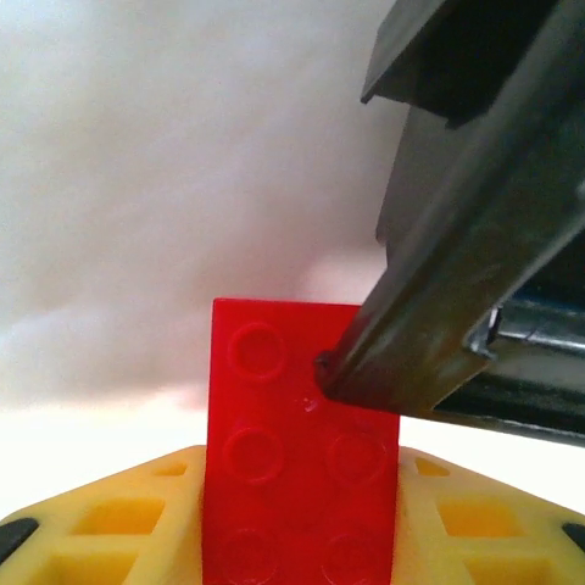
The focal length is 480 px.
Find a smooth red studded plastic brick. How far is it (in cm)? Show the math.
Pixel: (301, 466)
Edges: (207, 441), (396, 450)
Apparent size = √((396 − 207)² + (450 − 441)²) = 189 px
Actual size ≈ 3.0 cm
Distance from the camera = focal length × actual size ÷ apparent size = 480 × 3.0 ÷ 189 = 7.6 cm
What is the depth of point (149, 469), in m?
0.079
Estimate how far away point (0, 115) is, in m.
0.101
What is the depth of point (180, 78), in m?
0.102
